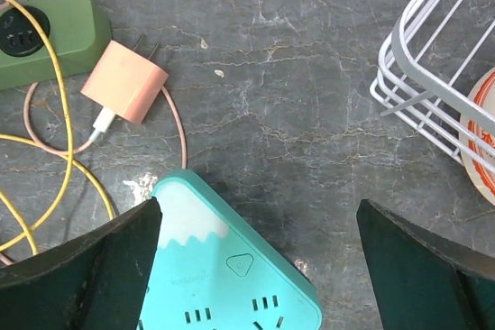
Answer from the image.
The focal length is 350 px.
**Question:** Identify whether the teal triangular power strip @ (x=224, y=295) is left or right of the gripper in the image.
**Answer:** Left.

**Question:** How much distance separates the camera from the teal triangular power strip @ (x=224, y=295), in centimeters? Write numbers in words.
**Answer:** Twenty-one centimetres.

